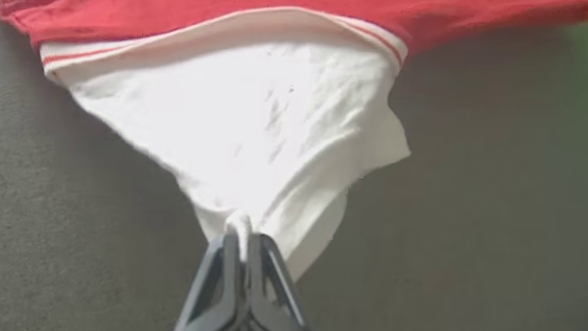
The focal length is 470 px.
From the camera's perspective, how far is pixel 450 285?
0.826ft

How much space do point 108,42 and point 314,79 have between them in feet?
0.287

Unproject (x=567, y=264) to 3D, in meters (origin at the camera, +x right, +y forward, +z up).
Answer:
(0.164, 0.299, -0.060)

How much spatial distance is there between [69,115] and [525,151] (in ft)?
0.867

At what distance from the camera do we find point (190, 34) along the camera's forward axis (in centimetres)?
18.3

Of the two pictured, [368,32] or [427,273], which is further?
[427,273]

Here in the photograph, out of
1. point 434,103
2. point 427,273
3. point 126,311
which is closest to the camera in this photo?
point 126,311

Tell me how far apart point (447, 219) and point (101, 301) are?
182mm

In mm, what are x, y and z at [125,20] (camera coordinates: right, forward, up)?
(-75, 201, 64)

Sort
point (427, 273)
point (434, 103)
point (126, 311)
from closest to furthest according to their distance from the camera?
point (126, 311)
point (427, 273)
point (434, 103)

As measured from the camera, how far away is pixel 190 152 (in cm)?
14.7

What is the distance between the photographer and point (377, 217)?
242mm

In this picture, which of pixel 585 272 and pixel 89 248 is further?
pixel 585 272

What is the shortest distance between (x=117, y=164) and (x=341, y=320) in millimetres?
123

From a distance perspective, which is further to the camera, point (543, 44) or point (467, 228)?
point (543, 44)

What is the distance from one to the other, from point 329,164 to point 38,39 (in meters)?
0.140

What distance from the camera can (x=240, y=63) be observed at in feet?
0.592

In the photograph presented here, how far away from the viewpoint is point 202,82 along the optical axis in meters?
0.173

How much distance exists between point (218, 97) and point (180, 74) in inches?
0.85

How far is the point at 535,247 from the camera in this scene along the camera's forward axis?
0.288 meters

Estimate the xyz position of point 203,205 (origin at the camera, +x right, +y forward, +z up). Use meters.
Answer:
(-0.025, 0.129, -0.011)

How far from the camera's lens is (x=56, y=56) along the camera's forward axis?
18.1 cm

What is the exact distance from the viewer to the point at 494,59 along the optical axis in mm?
323
